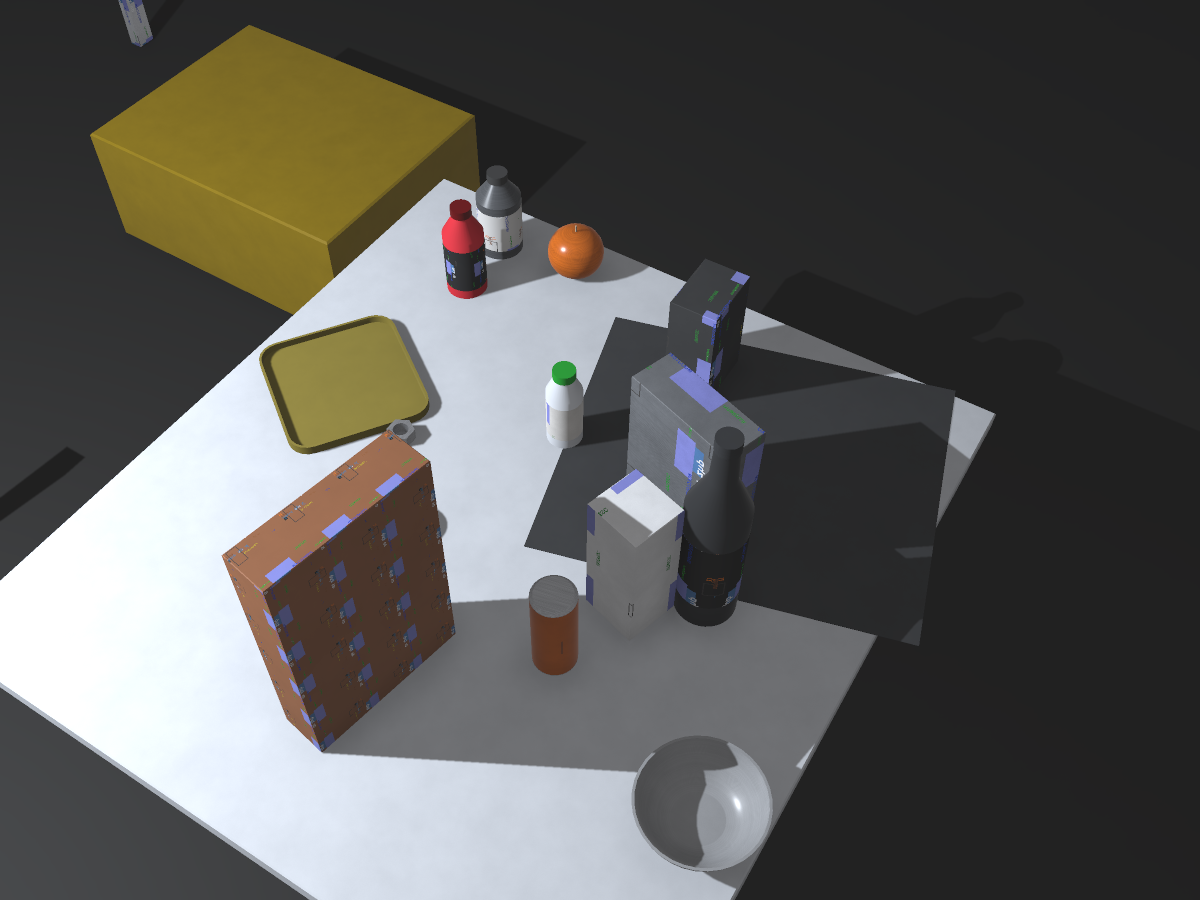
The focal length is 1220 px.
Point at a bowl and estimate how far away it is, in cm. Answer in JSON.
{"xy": [702, 803], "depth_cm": 129.0}
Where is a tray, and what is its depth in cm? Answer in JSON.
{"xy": [342, 383], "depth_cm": 165.6}
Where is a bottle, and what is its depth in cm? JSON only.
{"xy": [464, 252], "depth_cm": 169.7}
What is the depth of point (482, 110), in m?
3.06
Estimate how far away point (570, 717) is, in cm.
135.4
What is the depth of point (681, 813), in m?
1.28
